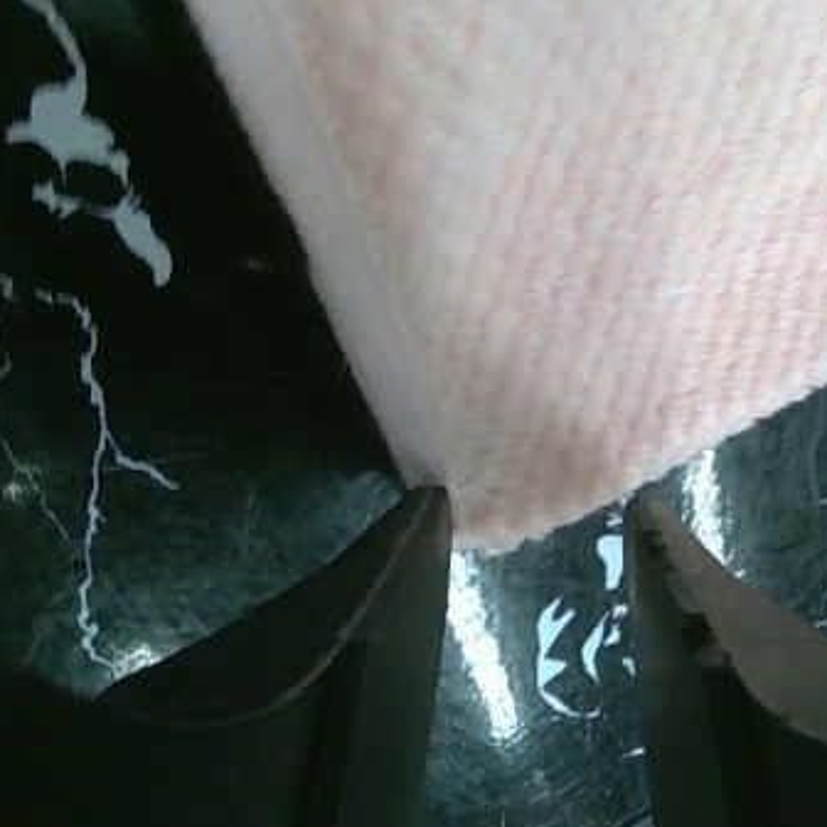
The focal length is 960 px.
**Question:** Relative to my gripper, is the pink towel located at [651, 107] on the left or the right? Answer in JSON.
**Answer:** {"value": "right"}

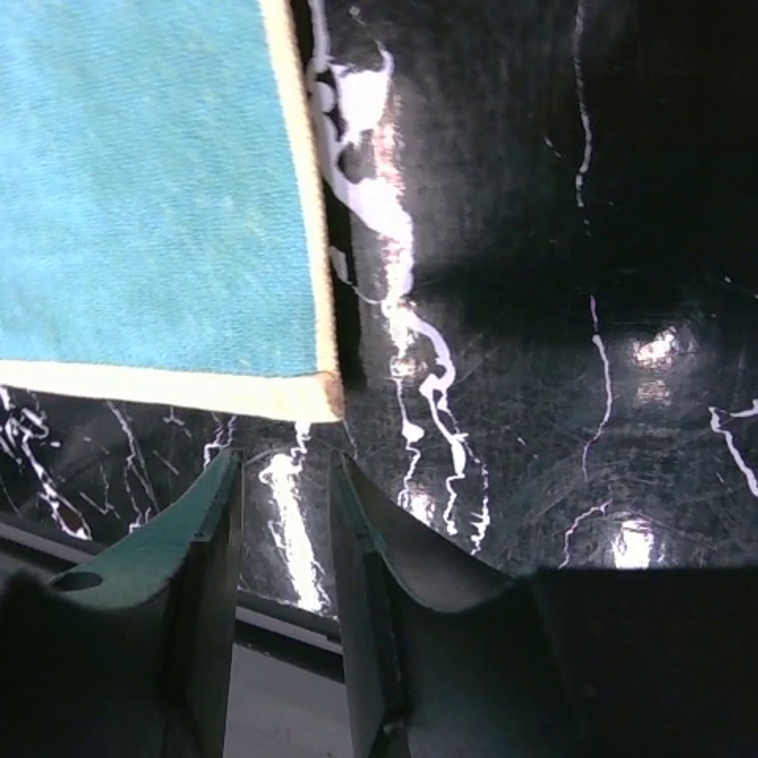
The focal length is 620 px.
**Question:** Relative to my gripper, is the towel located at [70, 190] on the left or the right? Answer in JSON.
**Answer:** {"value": "left"}

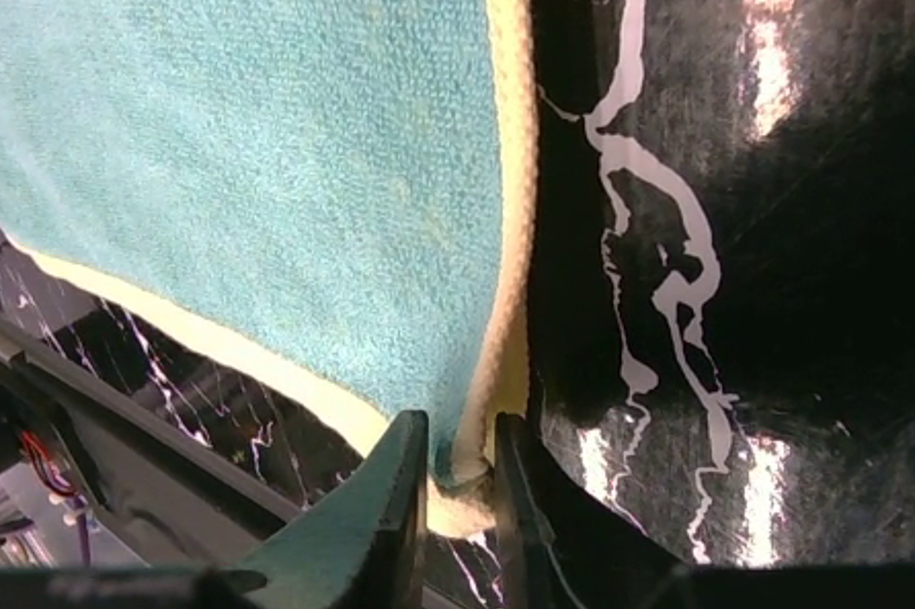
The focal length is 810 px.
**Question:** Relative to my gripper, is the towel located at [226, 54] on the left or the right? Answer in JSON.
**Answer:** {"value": "left"}

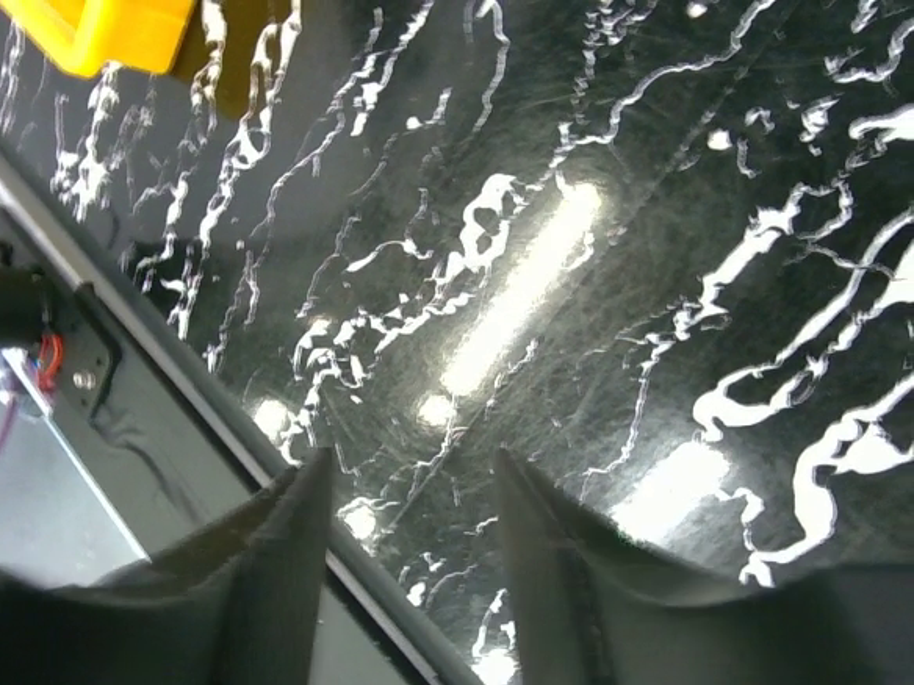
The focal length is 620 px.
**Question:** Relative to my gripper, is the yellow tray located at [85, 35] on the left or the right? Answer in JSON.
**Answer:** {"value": "left"}

